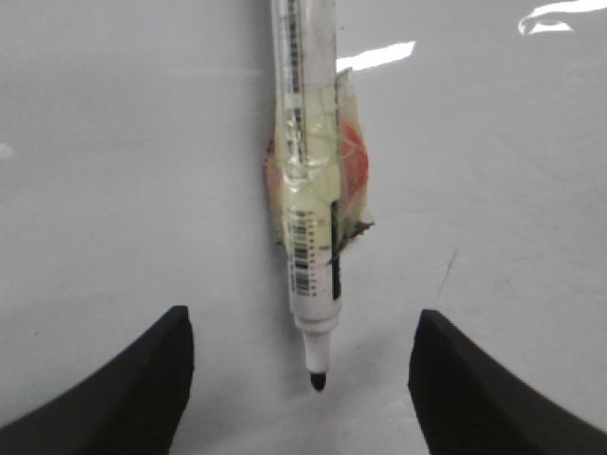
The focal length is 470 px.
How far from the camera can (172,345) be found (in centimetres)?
9.5

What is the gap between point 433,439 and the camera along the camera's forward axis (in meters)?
0.10

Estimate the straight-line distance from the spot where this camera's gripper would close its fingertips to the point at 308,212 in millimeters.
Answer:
32

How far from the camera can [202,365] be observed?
14.6cm

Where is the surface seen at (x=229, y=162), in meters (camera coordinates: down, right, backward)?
(-0.013, -0.022, -0.134)

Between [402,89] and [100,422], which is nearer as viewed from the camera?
[100,422]

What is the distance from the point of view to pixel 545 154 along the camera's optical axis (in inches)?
5.85

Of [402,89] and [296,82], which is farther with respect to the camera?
[402,89]

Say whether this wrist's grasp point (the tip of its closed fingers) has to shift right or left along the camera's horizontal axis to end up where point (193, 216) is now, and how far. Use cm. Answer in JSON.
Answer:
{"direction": "left", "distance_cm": 3.2}

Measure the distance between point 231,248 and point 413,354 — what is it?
0.06 meters

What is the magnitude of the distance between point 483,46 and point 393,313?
0.282 feet

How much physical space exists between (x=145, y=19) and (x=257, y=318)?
0.298 feet

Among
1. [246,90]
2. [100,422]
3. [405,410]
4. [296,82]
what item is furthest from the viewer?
[405,410]

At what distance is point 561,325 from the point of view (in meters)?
0.16

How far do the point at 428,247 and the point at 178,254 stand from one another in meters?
0.08

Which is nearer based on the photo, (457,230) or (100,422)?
(100,422)

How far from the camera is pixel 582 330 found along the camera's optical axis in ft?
0.55

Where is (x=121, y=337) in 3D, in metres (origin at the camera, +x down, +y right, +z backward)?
(0.039, -0.054, -0.141)

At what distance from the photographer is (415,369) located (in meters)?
0.11

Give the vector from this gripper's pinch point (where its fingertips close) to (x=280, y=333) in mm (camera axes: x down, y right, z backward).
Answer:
(6, -7, -32)

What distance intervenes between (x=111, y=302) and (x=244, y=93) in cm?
7.2

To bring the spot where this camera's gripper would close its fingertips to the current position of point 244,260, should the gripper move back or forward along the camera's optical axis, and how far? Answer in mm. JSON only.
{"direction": "forward", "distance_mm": 25}

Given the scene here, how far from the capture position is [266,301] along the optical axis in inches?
5.71

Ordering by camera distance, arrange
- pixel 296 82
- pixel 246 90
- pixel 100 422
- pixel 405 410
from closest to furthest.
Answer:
pixel 100 422 < pixel 296 82 < pixel 246 90 < pixel 405 410

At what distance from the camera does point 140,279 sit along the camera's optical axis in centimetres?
13.8

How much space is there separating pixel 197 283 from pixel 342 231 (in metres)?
0.05

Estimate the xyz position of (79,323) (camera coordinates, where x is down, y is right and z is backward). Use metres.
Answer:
(0.034, -0.066, -0.138)
